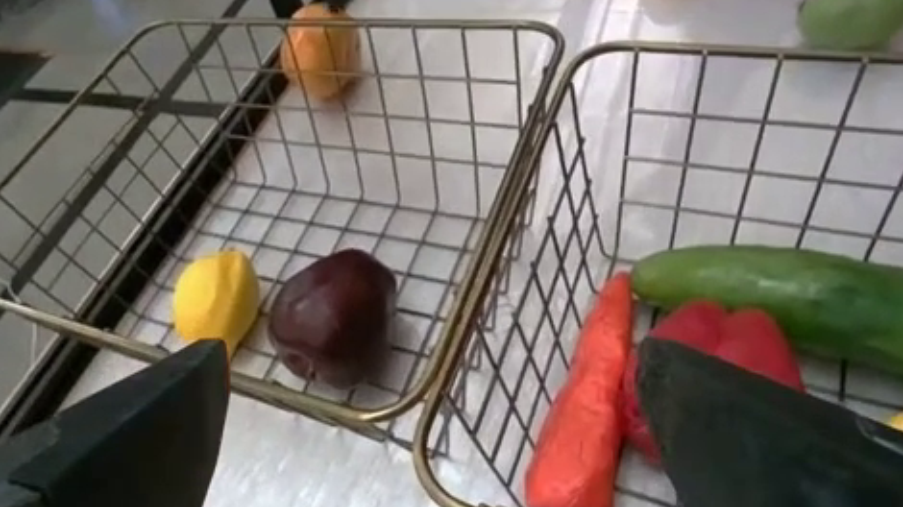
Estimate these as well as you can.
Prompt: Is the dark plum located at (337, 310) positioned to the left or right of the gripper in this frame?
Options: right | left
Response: left

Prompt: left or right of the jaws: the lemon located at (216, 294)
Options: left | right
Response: left

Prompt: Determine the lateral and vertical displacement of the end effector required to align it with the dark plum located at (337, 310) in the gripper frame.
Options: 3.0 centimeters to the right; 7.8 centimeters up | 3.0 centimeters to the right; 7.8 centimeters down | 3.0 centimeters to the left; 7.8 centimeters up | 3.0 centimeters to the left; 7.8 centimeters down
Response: 3.0 centimeters to the left; 7.8 centimeters down

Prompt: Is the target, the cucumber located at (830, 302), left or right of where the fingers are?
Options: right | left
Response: right

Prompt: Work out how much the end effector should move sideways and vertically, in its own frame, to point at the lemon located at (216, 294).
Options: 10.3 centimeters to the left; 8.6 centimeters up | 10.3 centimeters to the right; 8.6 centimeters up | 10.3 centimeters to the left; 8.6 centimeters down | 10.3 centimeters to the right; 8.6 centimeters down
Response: 10.3 centimeters to the left; 8.6 centimeters down

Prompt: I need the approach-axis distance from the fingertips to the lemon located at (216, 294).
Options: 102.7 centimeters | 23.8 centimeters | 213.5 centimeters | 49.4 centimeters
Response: 23.8 centimeters

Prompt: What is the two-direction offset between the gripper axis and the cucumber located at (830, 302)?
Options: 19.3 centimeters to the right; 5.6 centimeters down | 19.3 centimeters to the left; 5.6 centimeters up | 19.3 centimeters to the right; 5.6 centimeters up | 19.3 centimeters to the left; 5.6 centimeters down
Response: 19.3 centimeters to the right; 5.6 centimeters down

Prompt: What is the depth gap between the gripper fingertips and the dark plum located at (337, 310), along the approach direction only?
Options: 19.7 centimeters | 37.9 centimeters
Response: 19.7 centimeters

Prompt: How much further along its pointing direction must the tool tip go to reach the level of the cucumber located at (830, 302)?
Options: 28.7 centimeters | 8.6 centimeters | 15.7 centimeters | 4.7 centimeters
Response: 15.7 centimeters

